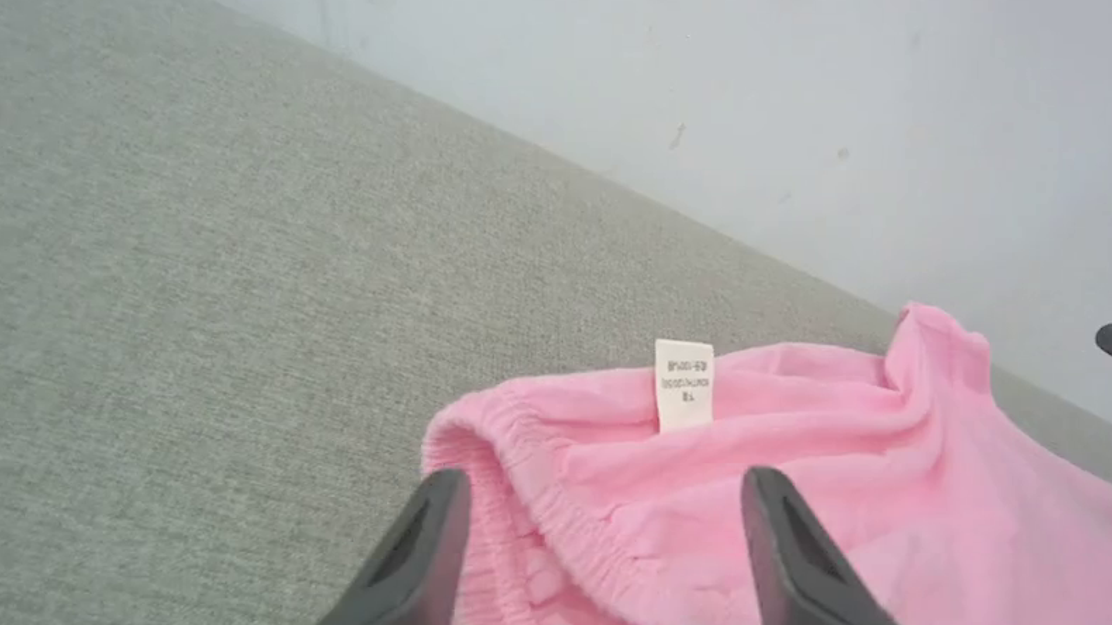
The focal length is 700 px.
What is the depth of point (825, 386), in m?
0.286
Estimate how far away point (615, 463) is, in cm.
18.3
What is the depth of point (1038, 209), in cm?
59.3
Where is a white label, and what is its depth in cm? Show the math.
Location: (681, 359)
Opposite edges: (684, 341), (684, 428)
Size in pixels = 428 - 341 = 87 px
Physical size ~ 2.5 cm
Distance from the camera = focal length * physical size / size in pixels = 700 * 2.5 / 87 = 20.1 cm
